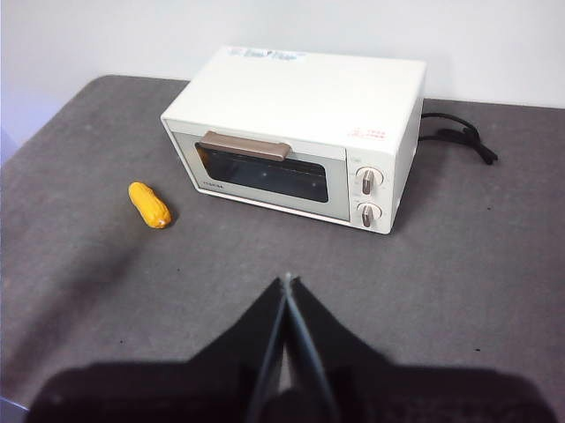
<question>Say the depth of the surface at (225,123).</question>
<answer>It's about 568 mm away.</answer>
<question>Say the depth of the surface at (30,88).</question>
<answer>It's about 1236 mm away.</answer>
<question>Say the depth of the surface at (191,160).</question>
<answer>It's about 670 mm away.</answer>
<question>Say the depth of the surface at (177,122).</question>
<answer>It's about 599 mm away.</answer>
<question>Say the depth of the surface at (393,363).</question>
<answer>It's about 543 mm away.</answer>
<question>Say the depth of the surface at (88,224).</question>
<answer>It's about 757 mm away.</answer>
